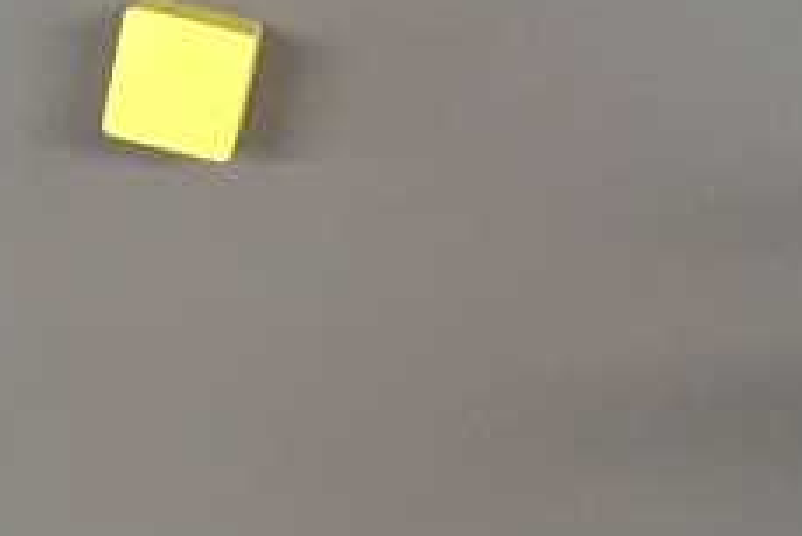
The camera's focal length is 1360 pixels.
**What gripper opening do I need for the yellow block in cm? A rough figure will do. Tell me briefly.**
Roughly 5 centimeters.

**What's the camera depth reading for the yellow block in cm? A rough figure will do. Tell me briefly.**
The depth is 51 centimeters.

